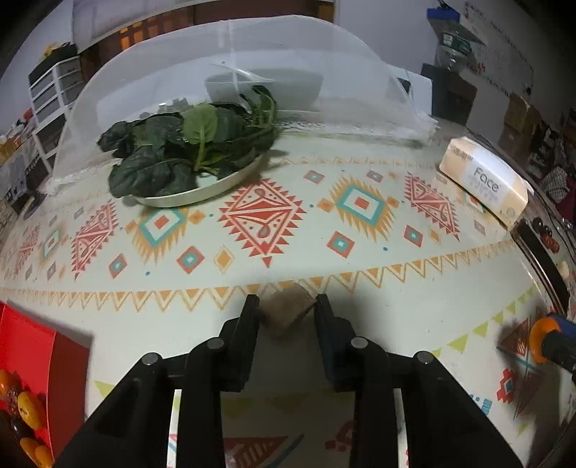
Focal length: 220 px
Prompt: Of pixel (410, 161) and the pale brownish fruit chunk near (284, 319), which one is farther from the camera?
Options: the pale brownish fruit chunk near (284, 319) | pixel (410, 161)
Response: pixel (410, 161)

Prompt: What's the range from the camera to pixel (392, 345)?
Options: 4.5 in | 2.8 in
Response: 4.5 in

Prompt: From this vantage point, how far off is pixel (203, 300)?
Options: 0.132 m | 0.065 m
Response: 0.132 m

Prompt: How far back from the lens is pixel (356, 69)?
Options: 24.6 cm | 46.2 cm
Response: 24.6 cm

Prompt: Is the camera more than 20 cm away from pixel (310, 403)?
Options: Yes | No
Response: No

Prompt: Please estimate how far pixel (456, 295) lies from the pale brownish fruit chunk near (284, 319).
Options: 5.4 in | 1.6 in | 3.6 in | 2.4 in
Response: 5.4 in

